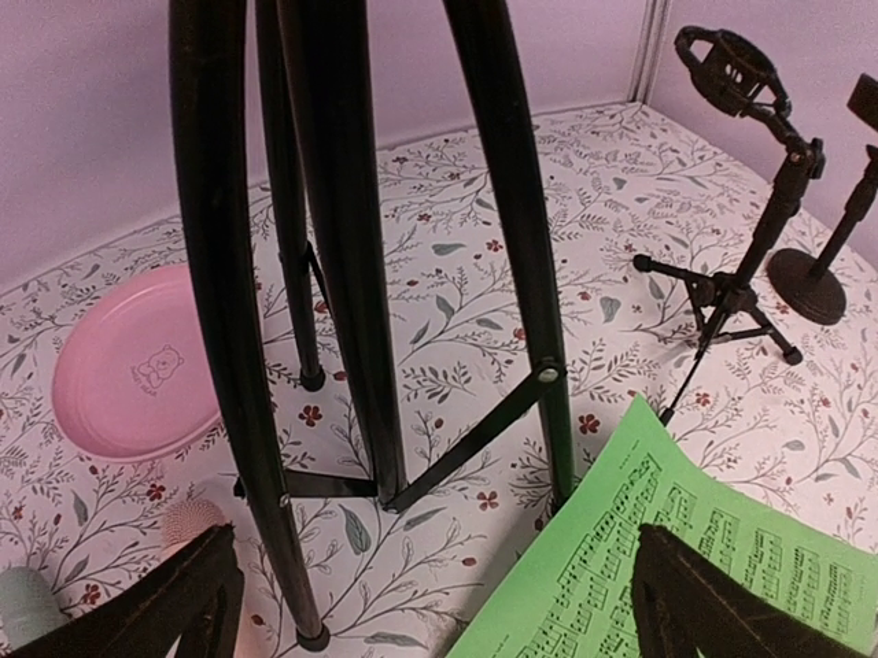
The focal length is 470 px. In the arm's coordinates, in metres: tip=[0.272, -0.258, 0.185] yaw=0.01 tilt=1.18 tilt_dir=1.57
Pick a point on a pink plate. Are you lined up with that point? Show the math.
Pink plate: pixel (131, 363)
Going straight down, the gripper lands at: (427, 626)
Gap right in the image ≈ -0.252 m
Gap up in the image ≈ 0.176 m
Image right, in the arm's axes = (cos(yaw), sin(yaw)) = (cos(0.01), sin(0.01)) = (1.000, 0.010)
Image up, in the arm's axes = (-sin(yaw), cos(yaw)) = (-0.010, 1.000)
Move = gap right × image right + gap up × image up = -0.252 × (1.000, 0.010) + 0.176 × (-0.010, 1.000) = (-0.254, 0.173) m
New position = tip + move = (0.272, -0.258) + (-0.254, 0.173) = (0.018, -0.085) m
Length of the move = √((-0.254)² + 0.173²) = 0.307 m
Lined up (within 0.02 m)? 0.307 ≥ 0.02, so no
